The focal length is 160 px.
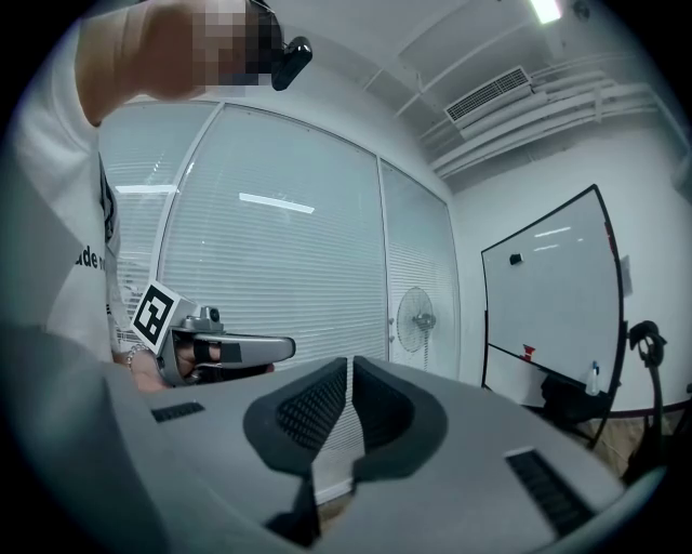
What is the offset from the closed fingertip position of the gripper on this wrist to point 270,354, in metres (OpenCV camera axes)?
(-0.076, 0.026, 0.044)

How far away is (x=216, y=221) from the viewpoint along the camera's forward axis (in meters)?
0.56

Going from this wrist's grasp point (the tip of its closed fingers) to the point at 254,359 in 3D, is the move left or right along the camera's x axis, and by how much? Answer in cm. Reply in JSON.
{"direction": "left", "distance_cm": 9.1}

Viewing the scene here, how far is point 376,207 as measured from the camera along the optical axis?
1.06m

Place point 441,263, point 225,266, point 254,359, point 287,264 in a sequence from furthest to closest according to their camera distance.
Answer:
point 441,263, point 287,264, point 225,266, point 254,359

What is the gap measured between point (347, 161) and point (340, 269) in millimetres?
758

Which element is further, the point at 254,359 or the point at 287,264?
the point at 287,264

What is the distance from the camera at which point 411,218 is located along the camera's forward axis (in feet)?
4.16

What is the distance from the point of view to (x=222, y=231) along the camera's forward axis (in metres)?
0.58

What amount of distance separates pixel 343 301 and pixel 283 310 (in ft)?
1.00

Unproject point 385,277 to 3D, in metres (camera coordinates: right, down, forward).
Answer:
(0.218, -0.003, 1.025)

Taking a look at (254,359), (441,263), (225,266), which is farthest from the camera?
(441,263)

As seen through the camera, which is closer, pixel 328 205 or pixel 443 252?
pixel 328 205

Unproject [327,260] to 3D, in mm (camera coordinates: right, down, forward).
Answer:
(-124, -91, 828)

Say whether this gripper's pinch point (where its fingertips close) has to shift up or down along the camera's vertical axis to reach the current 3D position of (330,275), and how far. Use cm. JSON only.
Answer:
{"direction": "up", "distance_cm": 6.6}

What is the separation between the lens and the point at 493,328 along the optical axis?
1145mm

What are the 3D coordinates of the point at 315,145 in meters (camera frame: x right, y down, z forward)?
(-0.228, -0.837, 0.853)

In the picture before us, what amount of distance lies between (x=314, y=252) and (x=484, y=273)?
1.58 metres

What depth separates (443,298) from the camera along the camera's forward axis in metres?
1.41

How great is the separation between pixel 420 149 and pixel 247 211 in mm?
2048

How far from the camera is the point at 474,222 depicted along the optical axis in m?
1.66

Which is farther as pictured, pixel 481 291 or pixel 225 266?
pixel 481 291

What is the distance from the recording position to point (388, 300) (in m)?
1.02

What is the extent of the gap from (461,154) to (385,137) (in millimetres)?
894

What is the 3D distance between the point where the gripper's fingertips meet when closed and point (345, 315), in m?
0.76

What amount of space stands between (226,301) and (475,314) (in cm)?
216.5

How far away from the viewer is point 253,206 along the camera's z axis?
65.5 centimetres
